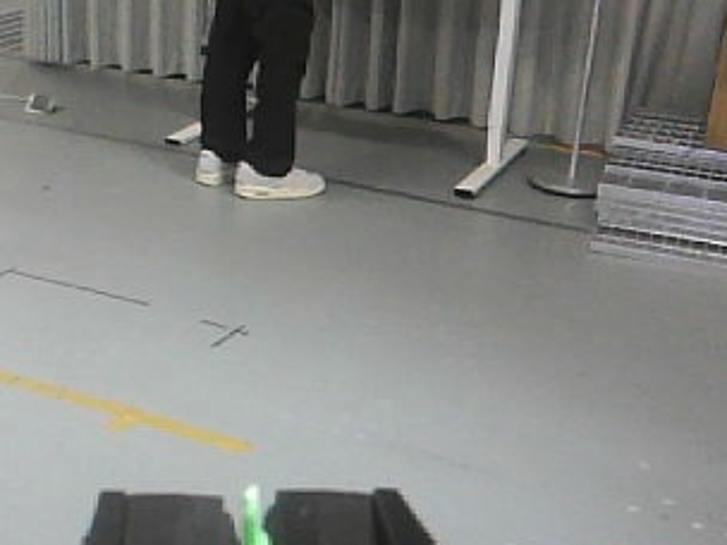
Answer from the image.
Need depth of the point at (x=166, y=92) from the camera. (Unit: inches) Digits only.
178.6

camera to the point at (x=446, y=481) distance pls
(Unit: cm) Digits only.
211.6

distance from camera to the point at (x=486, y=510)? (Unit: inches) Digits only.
80.6

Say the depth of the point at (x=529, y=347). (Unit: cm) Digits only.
266.7

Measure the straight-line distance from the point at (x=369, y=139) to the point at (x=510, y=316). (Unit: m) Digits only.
1.452

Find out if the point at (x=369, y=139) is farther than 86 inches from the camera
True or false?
true

